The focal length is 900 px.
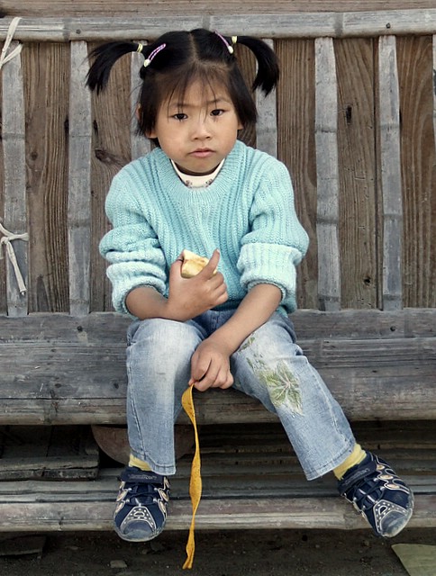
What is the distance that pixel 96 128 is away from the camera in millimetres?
3238

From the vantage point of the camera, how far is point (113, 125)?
3.24 m

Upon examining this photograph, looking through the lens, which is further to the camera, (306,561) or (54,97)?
(54,97)

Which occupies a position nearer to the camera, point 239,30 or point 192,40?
point 192,40

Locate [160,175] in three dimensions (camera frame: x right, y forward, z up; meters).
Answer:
(-0.16, 2.52, 0.31)

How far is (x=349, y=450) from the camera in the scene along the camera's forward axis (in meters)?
2.16

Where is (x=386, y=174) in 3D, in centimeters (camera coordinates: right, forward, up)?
(59, 313, 40)

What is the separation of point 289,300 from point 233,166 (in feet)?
1.33

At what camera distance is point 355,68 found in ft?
10.5

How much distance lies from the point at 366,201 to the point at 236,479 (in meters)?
1.24

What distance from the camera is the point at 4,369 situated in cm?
240

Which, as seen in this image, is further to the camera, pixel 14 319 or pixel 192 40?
pixel 14 319

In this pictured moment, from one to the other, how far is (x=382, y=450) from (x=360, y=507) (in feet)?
1.75

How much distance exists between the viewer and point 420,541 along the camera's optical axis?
107 inches

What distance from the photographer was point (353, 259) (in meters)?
3.28

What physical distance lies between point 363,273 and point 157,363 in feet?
4.43

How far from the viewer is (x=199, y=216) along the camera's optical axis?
96.7 inches

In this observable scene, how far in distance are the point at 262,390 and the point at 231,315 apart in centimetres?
29

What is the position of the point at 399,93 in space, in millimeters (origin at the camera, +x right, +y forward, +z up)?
(643, 3189, 691)

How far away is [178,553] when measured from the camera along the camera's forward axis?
267cm

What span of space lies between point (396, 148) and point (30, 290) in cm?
140
